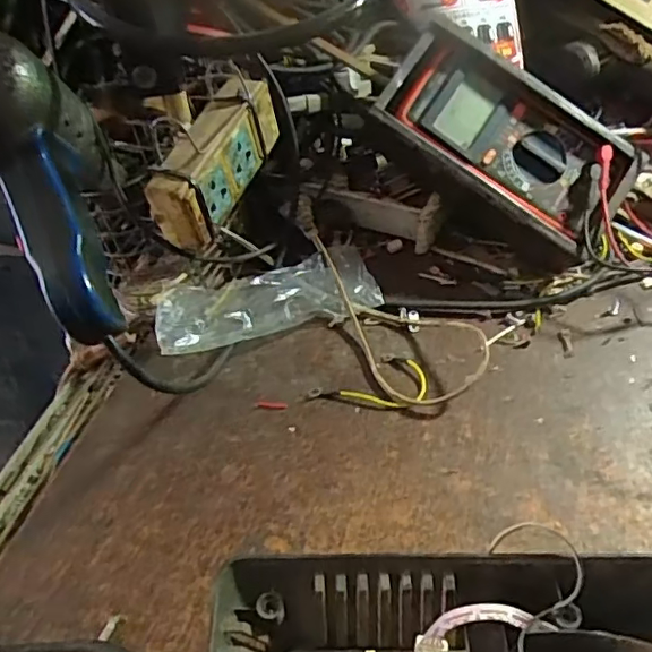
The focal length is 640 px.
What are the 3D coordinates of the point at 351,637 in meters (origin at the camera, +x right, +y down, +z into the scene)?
(0.013, 0.159, 0.328)

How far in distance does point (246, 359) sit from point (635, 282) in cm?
31.4

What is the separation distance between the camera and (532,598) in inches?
12.45

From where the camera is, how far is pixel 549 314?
49.5 cm

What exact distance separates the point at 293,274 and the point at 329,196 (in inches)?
3.39

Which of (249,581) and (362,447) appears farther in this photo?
(362,447)

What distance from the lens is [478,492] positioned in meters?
0.40

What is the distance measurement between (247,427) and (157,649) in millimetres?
145

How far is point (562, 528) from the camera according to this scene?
383mm

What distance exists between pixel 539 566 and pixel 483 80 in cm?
35.7

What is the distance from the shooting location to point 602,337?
0.48 metres

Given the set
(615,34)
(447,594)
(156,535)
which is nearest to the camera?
(447,594)

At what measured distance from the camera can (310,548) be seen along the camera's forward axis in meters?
0.38

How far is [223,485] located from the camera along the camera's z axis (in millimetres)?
410

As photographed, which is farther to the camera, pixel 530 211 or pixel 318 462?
pixel 530 211

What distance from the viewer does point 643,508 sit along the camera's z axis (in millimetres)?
389

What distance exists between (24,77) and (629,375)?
418 millimetres

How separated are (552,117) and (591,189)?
6.4cm

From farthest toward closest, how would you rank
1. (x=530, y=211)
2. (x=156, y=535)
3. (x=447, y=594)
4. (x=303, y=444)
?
(x=530, y=211) > (x=303, y=444) > (x=156, y=535) > (x=447, y=594)

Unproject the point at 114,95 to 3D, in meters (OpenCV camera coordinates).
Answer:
(-0.142, -0.155, 0.432)

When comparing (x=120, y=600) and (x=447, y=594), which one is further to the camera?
(x=120, y=600)

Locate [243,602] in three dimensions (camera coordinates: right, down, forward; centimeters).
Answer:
(-4.1, 13.8, 32.0)

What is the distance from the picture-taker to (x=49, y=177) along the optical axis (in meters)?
0.31
